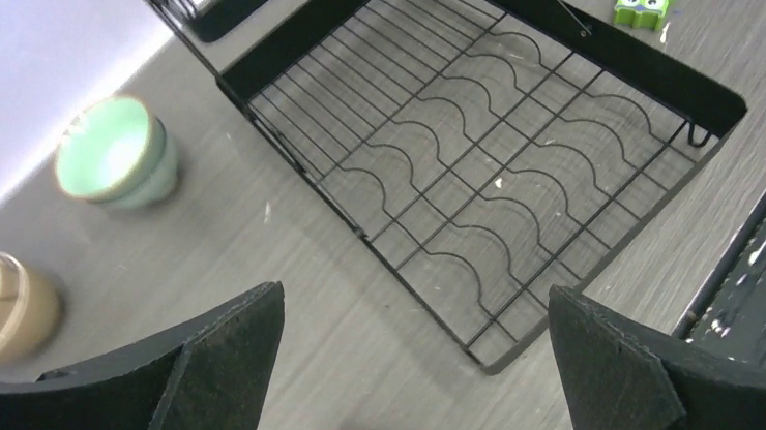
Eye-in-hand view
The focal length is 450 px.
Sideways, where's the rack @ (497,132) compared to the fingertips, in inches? right by 2.9 inches
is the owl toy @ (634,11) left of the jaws no
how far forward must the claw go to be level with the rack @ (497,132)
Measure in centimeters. 27.2 centimeters
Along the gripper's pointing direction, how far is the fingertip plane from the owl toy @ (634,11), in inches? 15.0 inches
